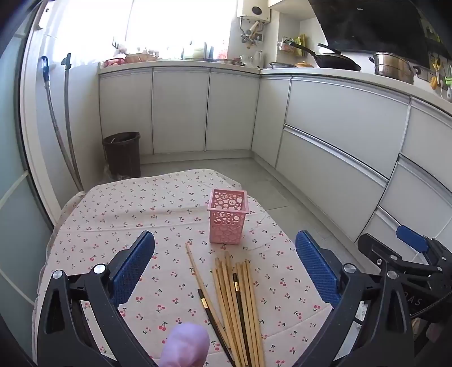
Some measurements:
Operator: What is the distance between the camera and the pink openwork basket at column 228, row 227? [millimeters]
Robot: Approx. 347 mm.
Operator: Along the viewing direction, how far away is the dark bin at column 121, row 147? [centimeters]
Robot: Approx. 85.5 cm.
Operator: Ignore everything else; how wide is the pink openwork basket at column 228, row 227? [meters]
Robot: Approx. 0.067 m.
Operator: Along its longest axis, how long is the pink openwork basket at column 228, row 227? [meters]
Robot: Approx. 0.119 m.
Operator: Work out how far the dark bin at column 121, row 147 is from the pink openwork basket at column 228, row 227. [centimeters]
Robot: Approx. 84.3 cm.
